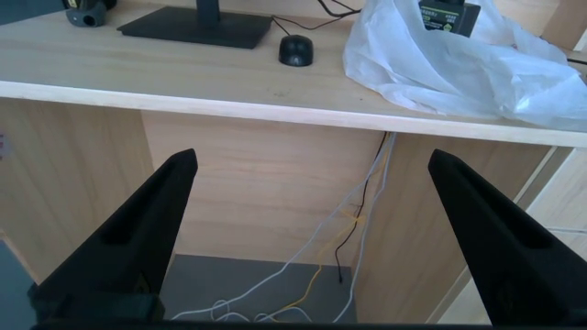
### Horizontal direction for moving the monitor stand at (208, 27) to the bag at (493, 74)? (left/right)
right

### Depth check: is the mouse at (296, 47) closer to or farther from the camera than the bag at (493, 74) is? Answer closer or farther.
farther

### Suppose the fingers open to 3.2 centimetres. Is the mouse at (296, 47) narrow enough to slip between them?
no

